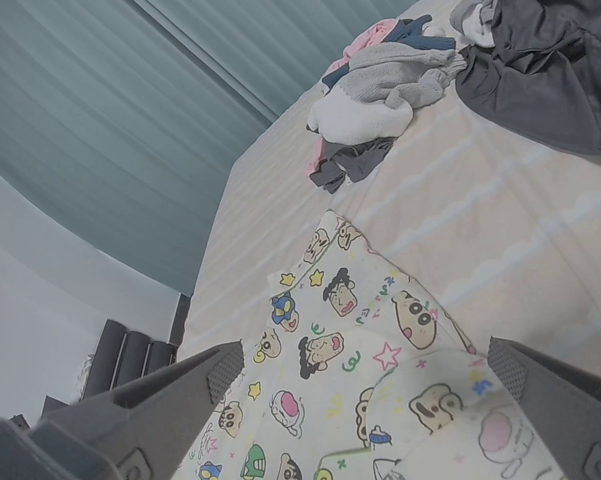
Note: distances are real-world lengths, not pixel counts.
**Question:** need distance the spot at <189, 337> to the spot at <441, 309>
**Answer:** I'd say 58.3 centimeters.

**Question:** What's the distance from my viewpoint to the spot at <209, 298>?
**Answer:** Somewhere near 62.1 centimeters.

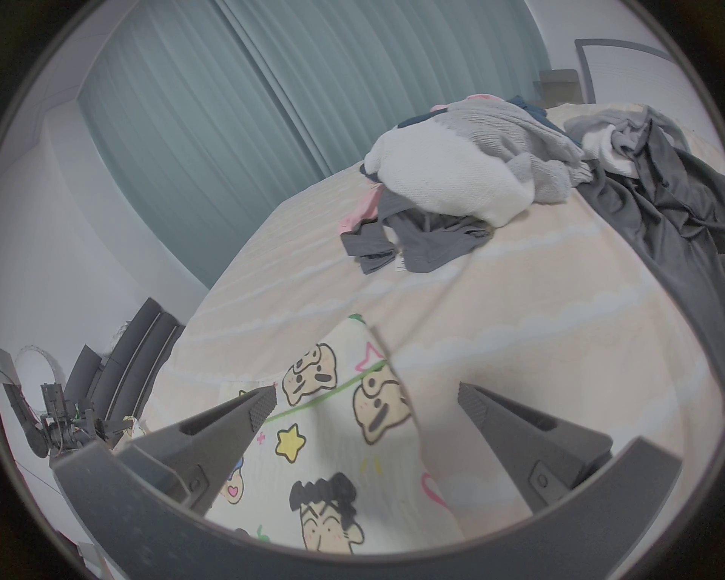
**Question:** need distance the spot at <368, 443> to the spot at <432, 267>
**Answer:** I'd say 13.6 centimeters.

**Question:** What's the distance from my viewpoint to the spot at <206, 183>?
**Answer:** Somewhere near 105.1 centimeters.

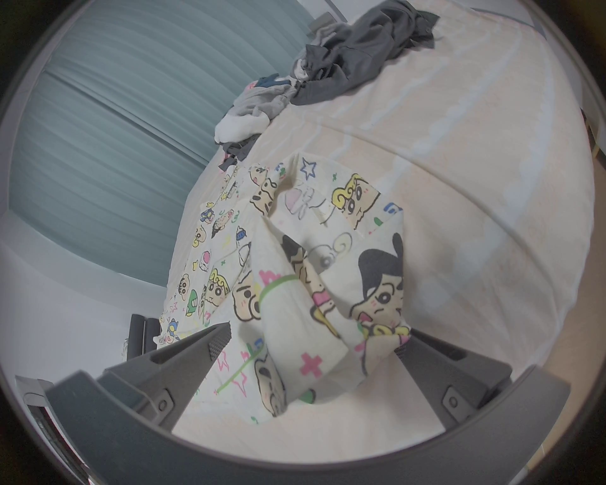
**Question:** need distance the spot at <202, 226> to the spot at <403, 122>
**Answer:** I'd say 36.7 centimeters.

**Question:** What's the distance from my viewpoint to the spot at <354, 133>?
**Answer:** Somewhere near 15.1 centimeters.

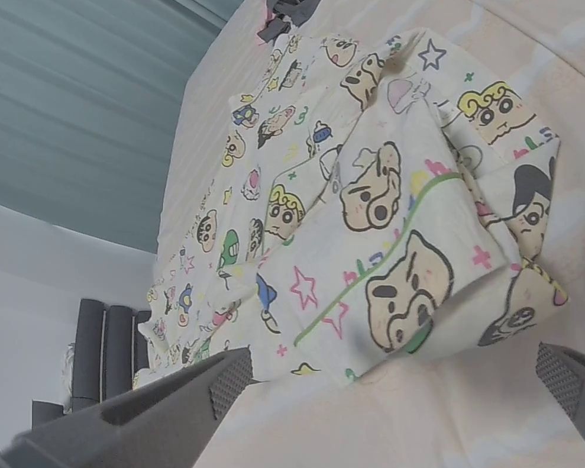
**Question:** need distance the spot at <212, 456> to the spot at <284, 180>
**Answer:** I'd say 27.7 centimeters.

**Question:** What's the distance from my viewpoint to the spot at <371, 12>?
**Answer:** Somewhere near 27.0 centimeters.

